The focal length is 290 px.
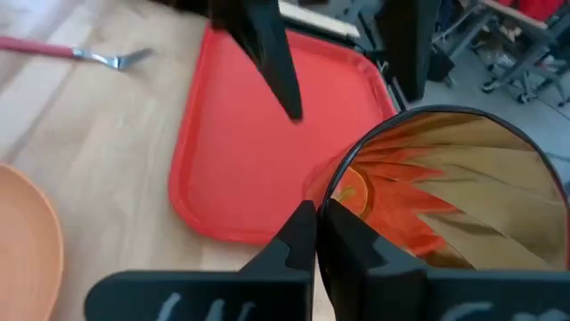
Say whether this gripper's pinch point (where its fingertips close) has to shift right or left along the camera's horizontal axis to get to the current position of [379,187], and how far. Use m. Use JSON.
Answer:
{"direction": "right", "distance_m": 0.039}

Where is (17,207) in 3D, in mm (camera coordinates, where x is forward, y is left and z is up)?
(236, 223, -37)

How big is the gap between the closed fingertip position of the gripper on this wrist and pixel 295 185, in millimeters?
251

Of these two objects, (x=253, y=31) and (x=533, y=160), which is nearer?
(x=533, y=160)

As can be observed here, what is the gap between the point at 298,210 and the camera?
9.5cm

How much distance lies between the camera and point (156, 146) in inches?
13.08

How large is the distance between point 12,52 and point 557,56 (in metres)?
4.142

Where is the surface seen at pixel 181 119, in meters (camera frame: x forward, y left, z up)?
(0.369, 0.134, 0.055)

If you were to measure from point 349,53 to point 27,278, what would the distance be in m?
0.583

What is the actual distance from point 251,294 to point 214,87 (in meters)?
0.420

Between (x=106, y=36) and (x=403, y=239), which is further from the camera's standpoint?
(x=106, y=36)

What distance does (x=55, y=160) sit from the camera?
0.930 feet

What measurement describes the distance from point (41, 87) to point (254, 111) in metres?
0.254

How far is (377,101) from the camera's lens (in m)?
0.543

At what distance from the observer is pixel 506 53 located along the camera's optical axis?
3447 mm

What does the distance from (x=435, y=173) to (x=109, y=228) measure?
0.269 m

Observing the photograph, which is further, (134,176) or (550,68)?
(550,68)

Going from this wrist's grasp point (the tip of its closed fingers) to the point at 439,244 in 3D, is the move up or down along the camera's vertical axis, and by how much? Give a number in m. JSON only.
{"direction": "down", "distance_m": 0.021}

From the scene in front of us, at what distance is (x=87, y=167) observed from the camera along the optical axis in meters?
0.291

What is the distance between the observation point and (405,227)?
0.481 ft

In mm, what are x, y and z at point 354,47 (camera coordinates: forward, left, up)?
(627, -150, 251)

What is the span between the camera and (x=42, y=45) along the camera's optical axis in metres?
0.358

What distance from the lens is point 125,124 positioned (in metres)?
0.337

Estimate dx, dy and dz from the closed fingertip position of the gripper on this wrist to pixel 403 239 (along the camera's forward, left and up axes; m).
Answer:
(0.035, -0.049, -0.020)

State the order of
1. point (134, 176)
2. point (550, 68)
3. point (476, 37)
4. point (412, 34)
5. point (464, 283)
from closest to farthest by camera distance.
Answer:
point (464, 283)
point (412, 34)
point (134, 176)
point (550, 68)
point (476, 37)

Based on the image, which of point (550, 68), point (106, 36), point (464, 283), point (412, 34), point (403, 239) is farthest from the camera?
point (550, 68)

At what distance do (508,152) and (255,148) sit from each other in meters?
0.288
